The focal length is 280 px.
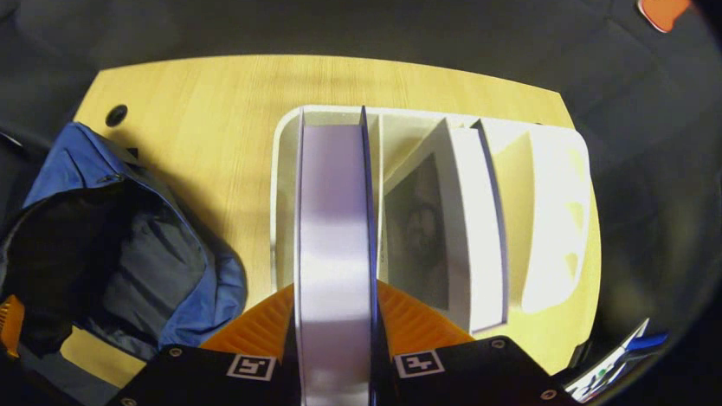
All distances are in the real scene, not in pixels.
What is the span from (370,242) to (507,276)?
86mm

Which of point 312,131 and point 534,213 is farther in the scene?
point 534,213

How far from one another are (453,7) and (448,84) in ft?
0.587

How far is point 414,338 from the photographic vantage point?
0.097 m

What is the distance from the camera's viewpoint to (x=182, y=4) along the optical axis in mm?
228

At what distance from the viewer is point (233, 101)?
1.231ft

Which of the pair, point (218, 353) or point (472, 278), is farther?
point (472, 278)

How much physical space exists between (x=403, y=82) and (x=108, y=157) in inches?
17.77

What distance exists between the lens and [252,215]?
1.171ft

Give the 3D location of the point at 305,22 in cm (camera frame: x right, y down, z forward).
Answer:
(-7.2, -28.5, 30.9)

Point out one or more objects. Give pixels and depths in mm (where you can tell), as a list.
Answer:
- white bookshelf (551, 213)
- thick book (332, 239): 126 mm

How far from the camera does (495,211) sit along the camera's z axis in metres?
0.146

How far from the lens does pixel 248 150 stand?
369mm

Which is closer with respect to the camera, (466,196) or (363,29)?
(466,196)

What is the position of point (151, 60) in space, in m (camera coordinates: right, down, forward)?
(-0.381, -0.288, 0.337)

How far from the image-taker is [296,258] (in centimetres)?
12.2

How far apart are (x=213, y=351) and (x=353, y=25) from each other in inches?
16.63

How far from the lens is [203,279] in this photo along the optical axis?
0.921 ft
